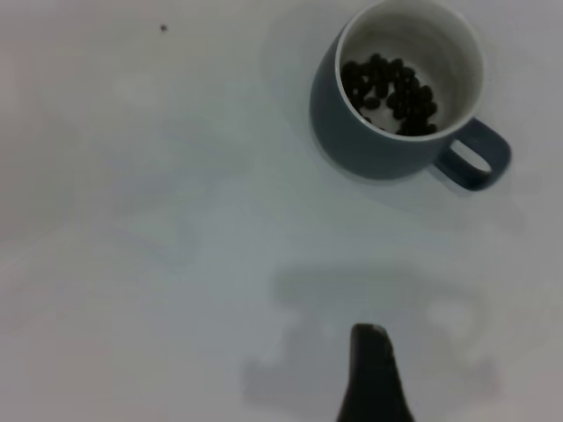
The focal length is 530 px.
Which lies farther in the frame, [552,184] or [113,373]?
[552,184]

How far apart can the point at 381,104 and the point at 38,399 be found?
291 millimetres

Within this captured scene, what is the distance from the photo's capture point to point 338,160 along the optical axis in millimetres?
354

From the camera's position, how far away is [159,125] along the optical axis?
0.361 metres

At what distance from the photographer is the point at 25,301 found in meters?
0.343

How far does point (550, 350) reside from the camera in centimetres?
35.1

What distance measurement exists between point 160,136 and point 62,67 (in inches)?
3.22

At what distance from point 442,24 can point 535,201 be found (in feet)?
0.451

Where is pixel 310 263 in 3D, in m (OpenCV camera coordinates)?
(0.023, 0.032, 0.352)

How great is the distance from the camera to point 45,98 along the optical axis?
36.1 cm

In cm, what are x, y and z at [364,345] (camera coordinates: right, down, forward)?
(1.8, 2.7, 11.1)

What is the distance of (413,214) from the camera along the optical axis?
359 millimetres

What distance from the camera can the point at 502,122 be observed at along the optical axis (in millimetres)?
370

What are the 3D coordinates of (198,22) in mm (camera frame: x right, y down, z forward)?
(-54, -134, 372)

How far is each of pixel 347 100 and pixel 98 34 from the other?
0.624 ft

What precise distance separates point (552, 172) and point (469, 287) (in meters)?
0.099

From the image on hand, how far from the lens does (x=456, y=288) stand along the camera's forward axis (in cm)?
35.4

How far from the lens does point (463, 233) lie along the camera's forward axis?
35.9 cm

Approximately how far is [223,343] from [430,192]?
0.170 metres
